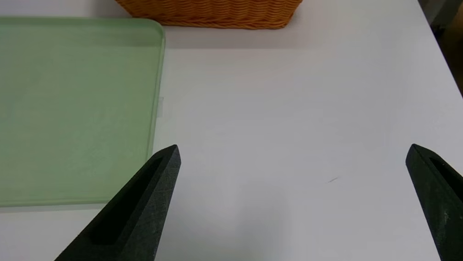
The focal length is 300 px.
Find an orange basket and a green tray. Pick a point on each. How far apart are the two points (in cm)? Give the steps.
Orange basket: pixel (224, 14), depth ≈ 40.0 cm
Green tray: pixel (65, 71), depth ≈ 36.6 cm
Offset in the image plane ≈ 21.2 cm
Depth offset = 40.0 − 36.6 = 3.4 cm
Total distance = √(offset in the image plane² + depth offset²) = √(21.2² + 3.4²) = 21.5 cm
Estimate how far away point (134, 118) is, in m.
0.344
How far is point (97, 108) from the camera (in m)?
0.346
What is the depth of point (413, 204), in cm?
32.0
